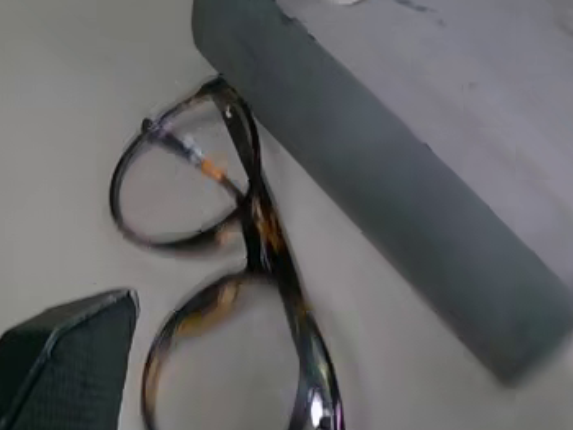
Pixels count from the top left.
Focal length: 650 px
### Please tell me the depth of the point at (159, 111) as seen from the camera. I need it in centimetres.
That's 21.9 cm.

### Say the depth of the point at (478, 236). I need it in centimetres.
Roughly 15.7 cm.

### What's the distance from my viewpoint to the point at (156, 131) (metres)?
About 0.214 m.

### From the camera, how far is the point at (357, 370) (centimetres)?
About 17.1 cm.

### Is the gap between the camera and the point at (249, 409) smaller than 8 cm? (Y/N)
N

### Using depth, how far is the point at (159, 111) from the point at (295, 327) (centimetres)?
About 9.0 cm apart.

